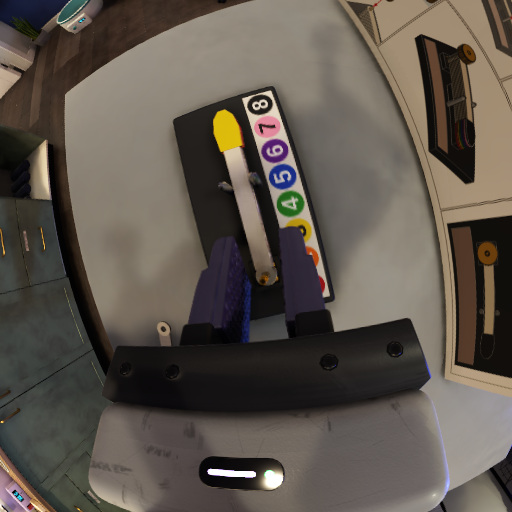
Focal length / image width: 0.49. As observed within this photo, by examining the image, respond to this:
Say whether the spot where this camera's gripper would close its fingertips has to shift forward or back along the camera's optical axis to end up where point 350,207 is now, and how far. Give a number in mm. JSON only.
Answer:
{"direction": "forward", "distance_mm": 57}

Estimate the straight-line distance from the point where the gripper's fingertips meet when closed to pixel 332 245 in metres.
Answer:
0.09

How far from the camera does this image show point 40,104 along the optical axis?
1.14 metres

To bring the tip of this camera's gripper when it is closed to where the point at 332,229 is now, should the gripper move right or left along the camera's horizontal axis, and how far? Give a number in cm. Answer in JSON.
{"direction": "right", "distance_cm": 5.7}

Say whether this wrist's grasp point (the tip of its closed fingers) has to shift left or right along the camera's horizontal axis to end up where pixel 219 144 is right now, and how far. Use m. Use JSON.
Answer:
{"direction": "left", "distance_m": 0.030}

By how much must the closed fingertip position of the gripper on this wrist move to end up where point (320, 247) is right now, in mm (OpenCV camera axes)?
(43, -8, 48)

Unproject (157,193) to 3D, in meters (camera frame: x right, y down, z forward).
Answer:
(-0.088, -0.056, 0.208)

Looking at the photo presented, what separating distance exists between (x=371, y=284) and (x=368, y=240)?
3.7cm

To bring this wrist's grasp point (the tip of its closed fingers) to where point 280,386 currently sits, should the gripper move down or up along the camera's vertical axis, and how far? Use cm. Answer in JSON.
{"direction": "down", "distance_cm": 3.0}

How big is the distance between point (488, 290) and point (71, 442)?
1.47 metres

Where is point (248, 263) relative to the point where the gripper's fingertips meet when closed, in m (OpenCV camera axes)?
(-0.009, 0.003, 0.049)

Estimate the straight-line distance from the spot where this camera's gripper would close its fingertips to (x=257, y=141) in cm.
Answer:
10.0

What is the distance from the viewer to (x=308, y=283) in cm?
8.7

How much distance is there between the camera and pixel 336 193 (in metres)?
0.19

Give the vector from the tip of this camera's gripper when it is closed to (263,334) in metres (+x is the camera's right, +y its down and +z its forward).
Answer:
(0.003, 0.065, 0.078)

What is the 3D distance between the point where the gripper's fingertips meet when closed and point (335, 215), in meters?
0.09

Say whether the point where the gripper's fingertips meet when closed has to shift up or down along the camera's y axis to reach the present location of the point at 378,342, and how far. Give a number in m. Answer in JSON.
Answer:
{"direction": "down", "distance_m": 0.020}

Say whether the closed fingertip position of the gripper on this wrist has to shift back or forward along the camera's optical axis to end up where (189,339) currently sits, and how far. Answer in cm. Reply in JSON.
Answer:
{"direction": "back", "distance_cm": 5.4}

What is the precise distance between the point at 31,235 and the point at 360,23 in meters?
1.43

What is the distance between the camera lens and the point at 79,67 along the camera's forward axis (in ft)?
3.51
